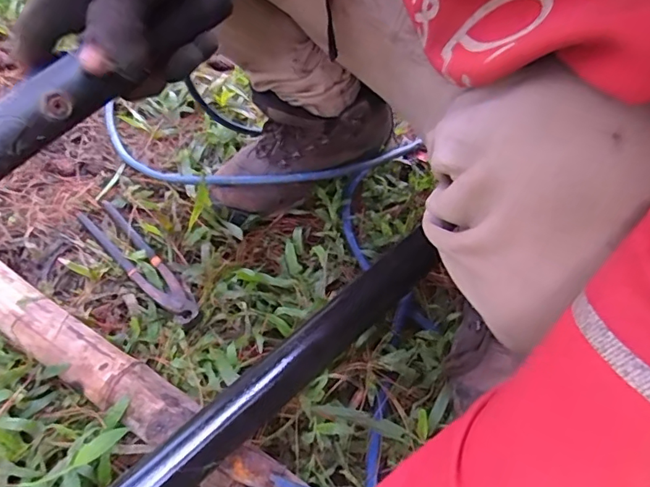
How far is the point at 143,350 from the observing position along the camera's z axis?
0.543 m

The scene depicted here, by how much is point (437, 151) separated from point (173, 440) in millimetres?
303

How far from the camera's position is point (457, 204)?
224 mm

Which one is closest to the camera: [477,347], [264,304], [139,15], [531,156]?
[531,156]

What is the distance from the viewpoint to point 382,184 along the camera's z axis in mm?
666

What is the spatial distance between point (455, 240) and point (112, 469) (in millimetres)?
392

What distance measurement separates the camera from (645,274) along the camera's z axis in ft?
0.474

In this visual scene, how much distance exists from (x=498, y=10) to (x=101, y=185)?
1.911ft

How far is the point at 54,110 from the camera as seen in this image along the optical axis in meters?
0.294

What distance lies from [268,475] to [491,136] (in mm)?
352

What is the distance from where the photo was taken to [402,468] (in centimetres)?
22.4

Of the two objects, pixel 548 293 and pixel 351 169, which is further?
pixel 351 169

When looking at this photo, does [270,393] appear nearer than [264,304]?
Yes

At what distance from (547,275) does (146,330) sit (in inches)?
18.43

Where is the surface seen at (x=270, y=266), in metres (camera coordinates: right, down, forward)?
(-0.066, 0.028, 0.604)

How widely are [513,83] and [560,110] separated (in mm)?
39

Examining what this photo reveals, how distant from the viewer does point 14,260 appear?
0.598 m

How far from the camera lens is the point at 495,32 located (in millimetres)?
229

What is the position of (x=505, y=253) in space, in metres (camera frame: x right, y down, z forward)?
(0.071, 0.004, 0.194)

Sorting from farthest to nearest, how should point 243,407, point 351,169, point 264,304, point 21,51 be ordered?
point 351,169 → point 264,304 → point 243,407 → point 21,51

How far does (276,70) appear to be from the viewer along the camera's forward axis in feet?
1.754

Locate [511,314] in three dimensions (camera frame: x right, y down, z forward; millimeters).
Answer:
(78, 29, 206)

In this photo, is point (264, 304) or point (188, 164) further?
point (188, 164)
